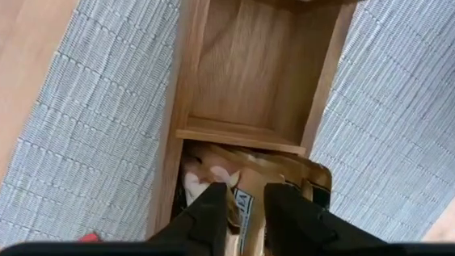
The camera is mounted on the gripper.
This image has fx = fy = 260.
**Question:** Out of the wooden tray at pixel [251, 69] and the pale sachet at pixel [271, 176], which is closer to the end effector?
A. the wooden tray
B. the pale sachet
**Answer:** B.

